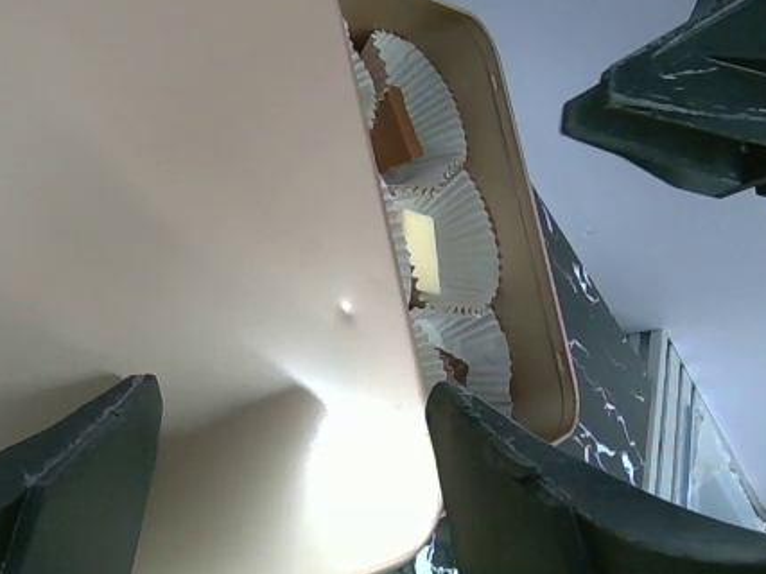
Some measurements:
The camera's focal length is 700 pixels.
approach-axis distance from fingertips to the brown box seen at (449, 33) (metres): 0.205
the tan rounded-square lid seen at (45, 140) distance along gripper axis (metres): 0.040
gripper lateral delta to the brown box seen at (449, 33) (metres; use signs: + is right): 0.064
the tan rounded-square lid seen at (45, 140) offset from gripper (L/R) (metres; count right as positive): -0.052
